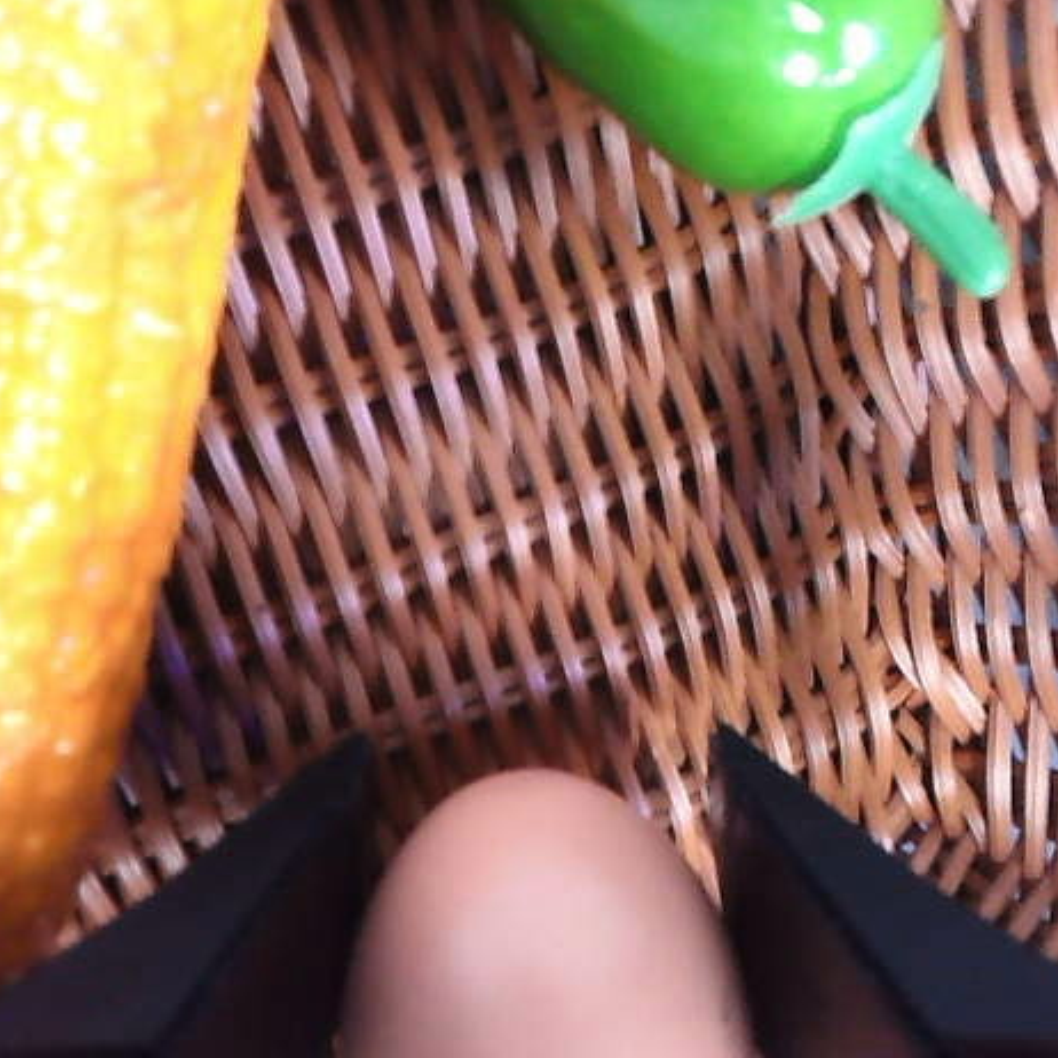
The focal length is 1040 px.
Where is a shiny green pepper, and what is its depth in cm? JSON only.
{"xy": [772, 74], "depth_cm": 9.8}
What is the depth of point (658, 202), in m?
0.129
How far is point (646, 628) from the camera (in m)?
0.140
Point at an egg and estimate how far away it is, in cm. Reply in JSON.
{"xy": [539, 926], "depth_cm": 9.2}
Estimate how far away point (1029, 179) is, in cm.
11.6
